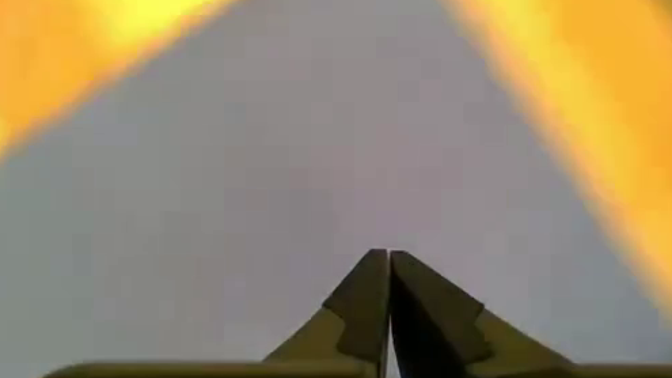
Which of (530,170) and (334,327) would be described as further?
(530,170)

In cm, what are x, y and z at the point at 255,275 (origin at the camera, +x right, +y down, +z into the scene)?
(-2.7, 3.0, 15.2)

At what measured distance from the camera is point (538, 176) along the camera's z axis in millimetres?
162

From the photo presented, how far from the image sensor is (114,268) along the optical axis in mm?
148

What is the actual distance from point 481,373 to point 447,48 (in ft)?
0.434

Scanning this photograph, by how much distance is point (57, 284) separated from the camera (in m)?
0.146

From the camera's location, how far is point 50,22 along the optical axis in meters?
0.148

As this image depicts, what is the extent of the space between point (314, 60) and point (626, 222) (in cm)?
13.4

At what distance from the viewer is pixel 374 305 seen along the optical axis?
0.072m

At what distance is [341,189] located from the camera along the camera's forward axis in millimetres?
155

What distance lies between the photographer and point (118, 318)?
0.485ft

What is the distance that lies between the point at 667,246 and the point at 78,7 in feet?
0.761

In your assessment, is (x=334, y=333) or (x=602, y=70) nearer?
(x=334, y=333)

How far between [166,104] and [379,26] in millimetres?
79

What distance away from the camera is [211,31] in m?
0.153

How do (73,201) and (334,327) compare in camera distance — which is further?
(73,201)

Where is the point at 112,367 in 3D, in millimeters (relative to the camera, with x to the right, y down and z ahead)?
(-18, 14, 35)

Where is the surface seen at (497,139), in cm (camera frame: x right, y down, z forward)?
(6.0, -1.8, 16.1)

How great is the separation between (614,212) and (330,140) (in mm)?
113

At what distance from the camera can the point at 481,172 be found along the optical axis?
16.0 centimetres

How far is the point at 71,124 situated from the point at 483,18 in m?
0.149
